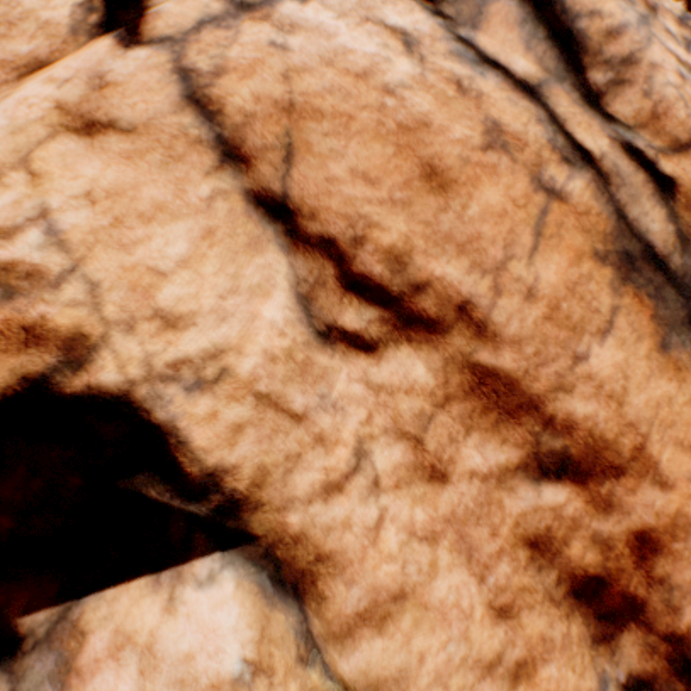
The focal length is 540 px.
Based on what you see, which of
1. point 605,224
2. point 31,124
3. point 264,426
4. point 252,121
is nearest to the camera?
point 264,426

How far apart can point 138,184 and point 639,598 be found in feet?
14.5

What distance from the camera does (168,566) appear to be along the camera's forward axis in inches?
109

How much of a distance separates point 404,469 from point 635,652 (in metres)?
2.24

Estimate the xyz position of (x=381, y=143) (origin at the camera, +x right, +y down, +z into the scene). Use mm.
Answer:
(241, -1443, 4045)

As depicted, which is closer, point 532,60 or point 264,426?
point 264,426

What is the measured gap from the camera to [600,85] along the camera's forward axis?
516 centimetres

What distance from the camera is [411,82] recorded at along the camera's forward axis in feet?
14.4

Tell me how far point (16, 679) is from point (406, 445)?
242 cm

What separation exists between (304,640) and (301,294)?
199cm

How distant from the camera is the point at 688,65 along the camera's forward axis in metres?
5.76

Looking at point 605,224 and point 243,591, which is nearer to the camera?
point 243,591

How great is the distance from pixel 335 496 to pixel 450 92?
10.8 ft

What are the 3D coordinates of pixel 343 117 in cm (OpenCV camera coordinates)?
(-3, -160, 398)

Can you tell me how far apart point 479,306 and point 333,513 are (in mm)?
1873

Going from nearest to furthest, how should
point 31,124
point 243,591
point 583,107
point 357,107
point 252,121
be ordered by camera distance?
point 243,591, point 31,124, point 252,121, point 357,107, point 583,107

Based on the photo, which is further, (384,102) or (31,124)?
(384,102)

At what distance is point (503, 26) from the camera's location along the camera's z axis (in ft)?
16.6

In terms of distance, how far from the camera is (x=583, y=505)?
397cm

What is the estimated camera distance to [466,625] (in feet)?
10.8

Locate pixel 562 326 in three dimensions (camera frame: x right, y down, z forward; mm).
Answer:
(1632, -125, 4239)

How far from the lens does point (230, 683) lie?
2.24m

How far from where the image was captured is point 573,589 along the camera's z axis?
12.5 feet
